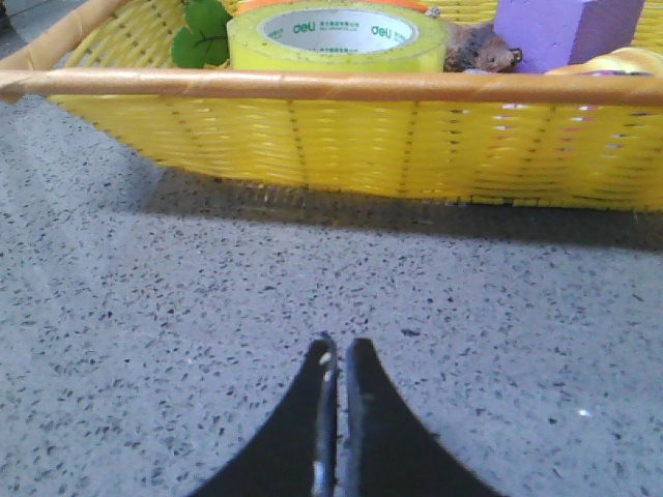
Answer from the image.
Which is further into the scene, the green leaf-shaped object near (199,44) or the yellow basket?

Of the green leaf-shaped object near (199,44) and the yellow basket, the one sitting further away is the green leaf-shaped object.

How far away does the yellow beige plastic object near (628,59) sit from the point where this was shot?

In this image, the depth of the yellow beige plastic object near (628,59) is roughly 24.4 cm.

